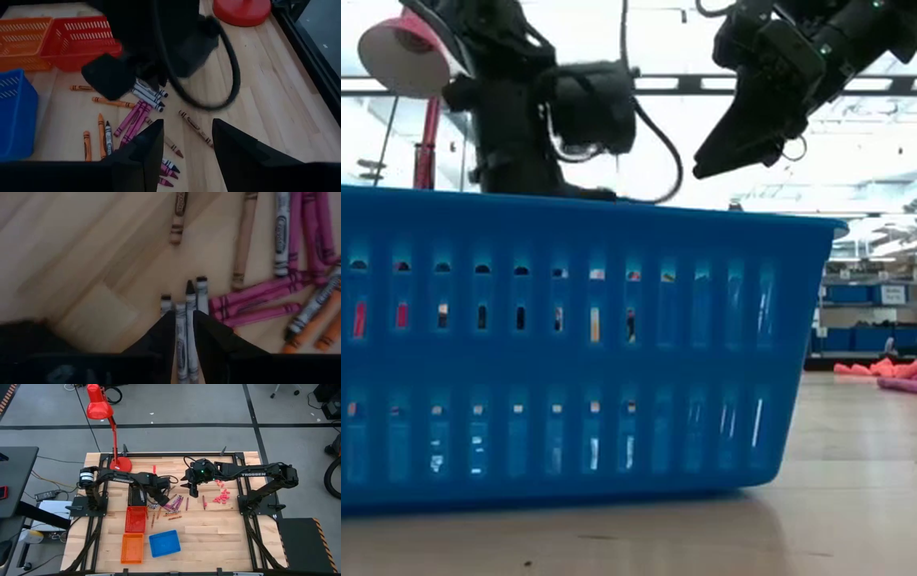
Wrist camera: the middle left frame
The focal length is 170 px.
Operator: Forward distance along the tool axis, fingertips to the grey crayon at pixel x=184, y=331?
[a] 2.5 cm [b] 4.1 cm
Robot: a
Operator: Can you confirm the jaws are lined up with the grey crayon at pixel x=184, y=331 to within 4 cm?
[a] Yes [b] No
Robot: a
